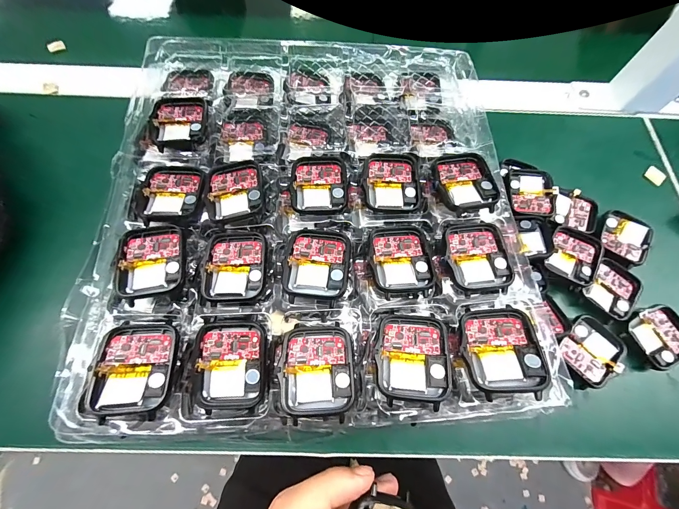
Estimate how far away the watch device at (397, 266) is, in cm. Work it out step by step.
Endpoints: (401, 229), (401, 295)
Physical span ≈ 4.1 cm
Apparent span = 295 - 229 = 66 px
Focal length ≈ 300 px
Distance = focal length × physical span / apparent span = 300 × 4.1 / 66 = 18.6 cm
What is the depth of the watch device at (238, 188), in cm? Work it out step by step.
Endpoints: (235, 164), (235, 221)
Physical span ≈ 3.7 cm
Apparent span = 221 - 164 = 57 px
Distance = focal length × physical span / apparent span = 300 × 3.7 / 57 = 19.5 cm
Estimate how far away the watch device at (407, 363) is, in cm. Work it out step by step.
Endpoints: (434, 319), (434, 410)
Physical span ≈ 4.9 cm
Apparent span = 410 - 319 = 91 px
Distance = focal length × physical span / apparent span = 300 × 4.9 / 91 = 16.2 cm
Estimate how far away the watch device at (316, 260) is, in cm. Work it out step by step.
Endpoints: (283, 264), (348, 264)
Physical span ≈ 3.9 cm
Apparent span = 348 - 283 = 65 px
Distance = focal length × physical span / apparent span = 300 × 3.9 / 65 = 18.0 cm
